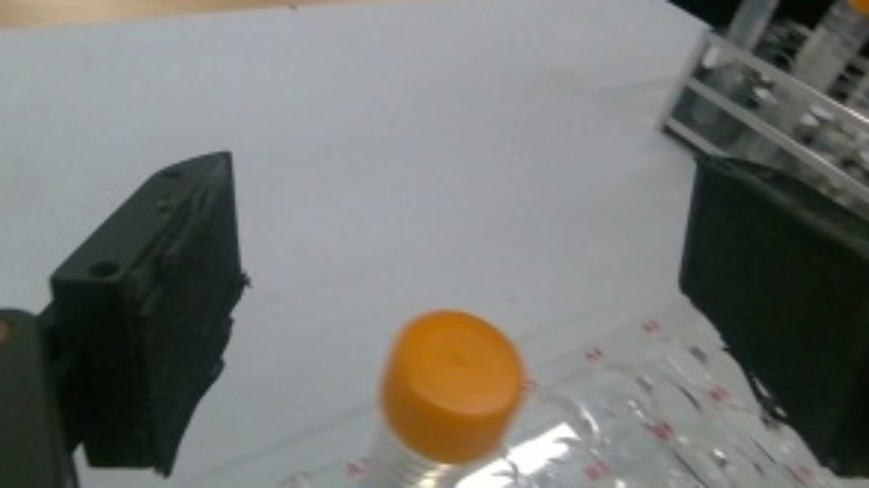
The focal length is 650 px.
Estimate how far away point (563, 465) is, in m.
0.146
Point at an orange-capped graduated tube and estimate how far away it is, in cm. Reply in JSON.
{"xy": [453, 367], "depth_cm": 9.6}
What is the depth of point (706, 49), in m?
0.396
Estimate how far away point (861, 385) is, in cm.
6.9
